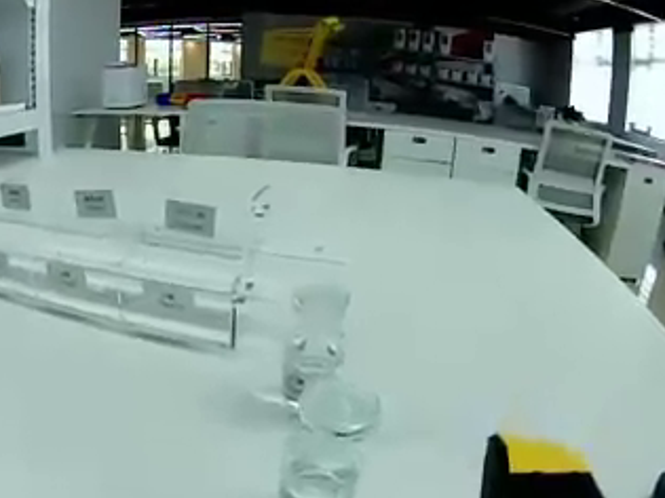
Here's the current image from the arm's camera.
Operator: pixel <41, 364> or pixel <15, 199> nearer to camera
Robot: pixel <41, 364>
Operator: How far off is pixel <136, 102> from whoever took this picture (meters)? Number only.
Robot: 2.60
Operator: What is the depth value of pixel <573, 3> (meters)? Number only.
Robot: 4.38
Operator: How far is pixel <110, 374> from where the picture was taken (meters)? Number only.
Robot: 0.32
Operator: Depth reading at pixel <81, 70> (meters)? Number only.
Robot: 2.75
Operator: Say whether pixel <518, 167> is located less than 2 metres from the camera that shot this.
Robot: no
